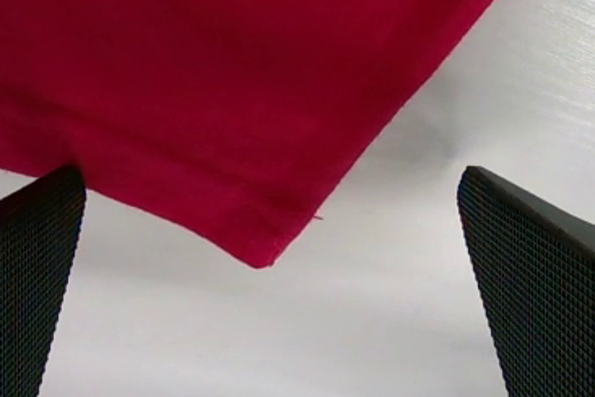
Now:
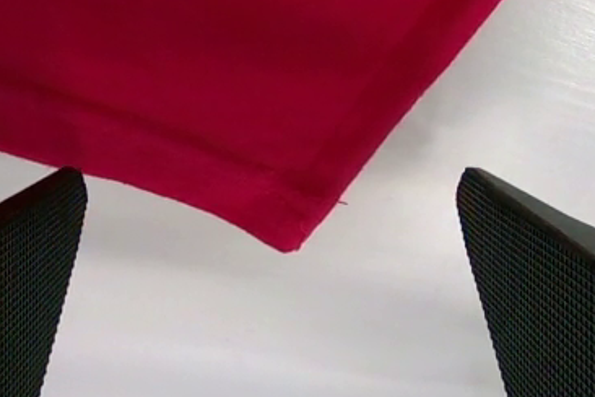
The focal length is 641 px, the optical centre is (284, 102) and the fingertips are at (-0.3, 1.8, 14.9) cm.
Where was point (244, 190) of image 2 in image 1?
[215, 201]
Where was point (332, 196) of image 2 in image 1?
[307, 210]
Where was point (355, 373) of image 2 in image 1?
[339, 393]
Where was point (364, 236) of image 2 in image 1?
[350, 255]
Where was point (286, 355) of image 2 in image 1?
[267, 374]
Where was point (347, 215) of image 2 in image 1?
[329, 232]
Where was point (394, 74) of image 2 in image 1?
[375, 83]
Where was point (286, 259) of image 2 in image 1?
[262, 276]
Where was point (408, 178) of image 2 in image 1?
[396, 195]
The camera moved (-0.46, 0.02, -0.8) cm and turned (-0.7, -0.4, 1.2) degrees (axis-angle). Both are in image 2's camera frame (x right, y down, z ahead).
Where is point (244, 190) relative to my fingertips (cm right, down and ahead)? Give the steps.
Match in image 1: (215, 201)
Lens distortion: small
Without the rotation = (215, 201) rotated by (0.7, 0.4, -1.2) degrees = (222, 194)
Parallax in x = 222 - 244 = -22 px
Pixels from centre = 222 - 284 = -62 px
Depth = (focal length * move right - pixels from centre * move ahead) / parallax = (641 * (-0.46) - (-62) * (-0.8)) / (-22) = (-294.86 - 49.6) / (-22) = -344.46 / (-22) = 15.7 cm
Right of the camera = (x - centre x) * depth / focal length = (244 - 284) * 15.7 / 641 = -1.0 cm
Down from the camera = (y - centre y) * depth / focal length = (190 - 102) * 15.7 / 641 = 2.2 cm
Offset = (right, down, depth) - fingertips = (-1.0, 2.2, 15.7) - (-0.3, 1.8, 14.9) = (-0.7, 0.4, 0.8) cm
Is that point where the fingertips would close? yes
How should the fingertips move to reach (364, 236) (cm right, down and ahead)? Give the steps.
Match in image 1: (350, 255)
Lens distortion: small
Without the rotation = (350, 255) rotated by (0.7, 0.4, -1.2) degrees = (357, 245)
Parallax in y = 245 - 236 = 9 px, too small to triangulate
Estimated depth: about 19.0 cm
Right of the camera = (x - centre x) * depth / focal length = (364 - 284) * 19.0 / 641 = 2.4 cm
Down from the camera = (y - centre y) * depth / focal length = (236 - 102) * 19.0 / 641 = 4.0 cm
Offset = (right, down, depth) - fingertips = (2.4, 4.0, 19.0) - (-0.3, 1.8, 14.9) = (2.7, 2.2, 4.1) cm
Is that point where the fingertips would close? no
